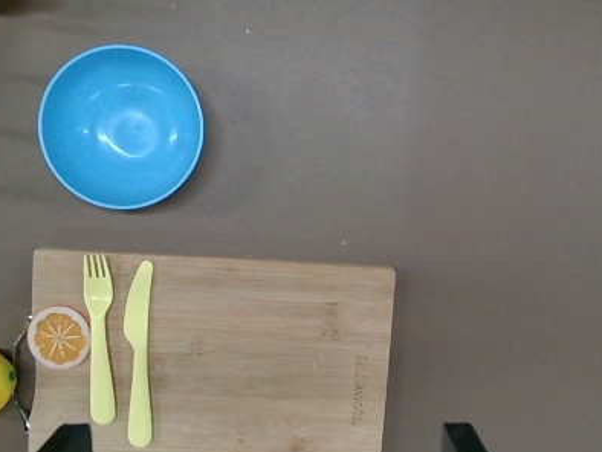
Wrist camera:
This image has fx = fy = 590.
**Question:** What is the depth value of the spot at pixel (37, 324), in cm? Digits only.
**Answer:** 53.5

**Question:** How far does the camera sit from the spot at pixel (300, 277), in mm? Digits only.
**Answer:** 545

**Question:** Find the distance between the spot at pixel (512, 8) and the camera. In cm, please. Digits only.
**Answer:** 54.3

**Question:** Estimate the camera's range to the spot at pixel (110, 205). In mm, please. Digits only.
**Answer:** 499

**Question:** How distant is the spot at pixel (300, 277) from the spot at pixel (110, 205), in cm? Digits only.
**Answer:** 17.8

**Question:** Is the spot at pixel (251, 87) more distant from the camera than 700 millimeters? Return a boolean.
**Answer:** False

